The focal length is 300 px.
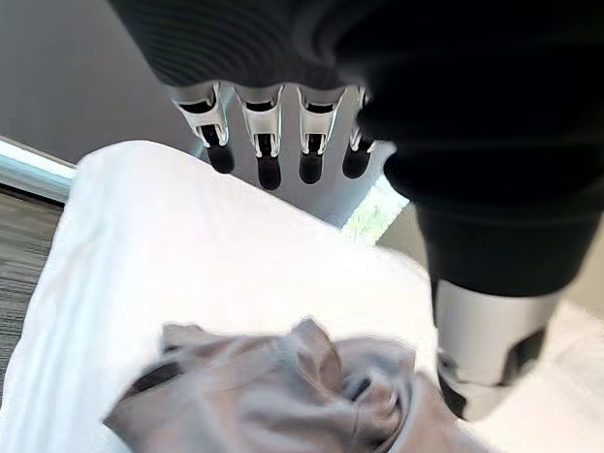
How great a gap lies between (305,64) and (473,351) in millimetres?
85

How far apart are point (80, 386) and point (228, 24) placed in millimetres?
249

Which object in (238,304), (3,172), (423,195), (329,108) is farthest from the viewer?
(3,172)

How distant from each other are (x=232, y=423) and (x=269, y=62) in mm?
175

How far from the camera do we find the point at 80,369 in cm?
21.9

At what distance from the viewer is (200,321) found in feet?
0.995

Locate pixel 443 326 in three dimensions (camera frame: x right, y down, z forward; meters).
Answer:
(0.040, 0.028, 0.083)

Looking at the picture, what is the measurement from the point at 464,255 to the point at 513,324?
2.3 cm

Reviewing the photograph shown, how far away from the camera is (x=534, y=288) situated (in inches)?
2.49

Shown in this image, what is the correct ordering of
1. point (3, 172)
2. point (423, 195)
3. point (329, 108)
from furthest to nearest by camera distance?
point (3, 172) → point (329, 108) → point (423, 195)

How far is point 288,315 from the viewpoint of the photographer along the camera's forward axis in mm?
373

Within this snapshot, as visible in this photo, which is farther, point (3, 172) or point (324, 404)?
point (3, 172)

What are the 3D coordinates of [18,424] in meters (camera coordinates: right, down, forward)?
(-0.177, 0.124, 0.185)

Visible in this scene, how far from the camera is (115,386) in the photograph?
0.701ft

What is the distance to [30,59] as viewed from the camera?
0.991 meters

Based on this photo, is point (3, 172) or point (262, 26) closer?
point (262, 26)

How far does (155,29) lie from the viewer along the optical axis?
7.5 centimetres

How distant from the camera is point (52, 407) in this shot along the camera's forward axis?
195 millimetres

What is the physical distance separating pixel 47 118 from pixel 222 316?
3.954 ft

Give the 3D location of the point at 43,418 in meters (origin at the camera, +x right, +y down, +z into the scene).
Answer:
(-0.165, 0.122, 0.189)

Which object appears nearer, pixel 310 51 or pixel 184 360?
pixel 310 51

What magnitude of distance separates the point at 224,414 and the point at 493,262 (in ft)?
0.544

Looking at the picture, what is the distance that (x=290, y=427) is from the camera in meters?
0.168
